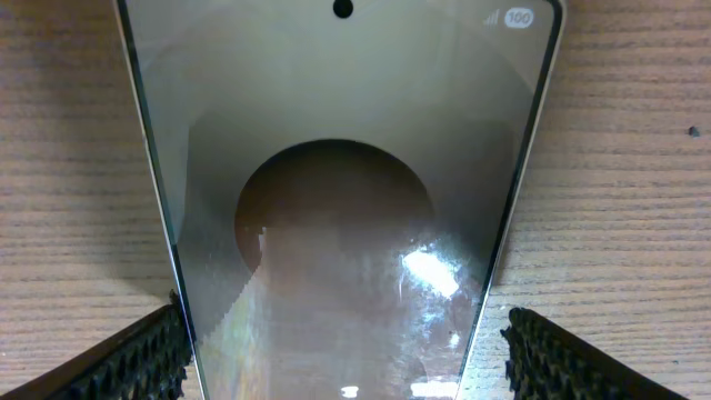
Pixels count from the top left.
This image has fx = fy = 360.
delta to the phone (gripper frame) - left 0 centimetres / up 6 centimetres / forward 1 centimetre
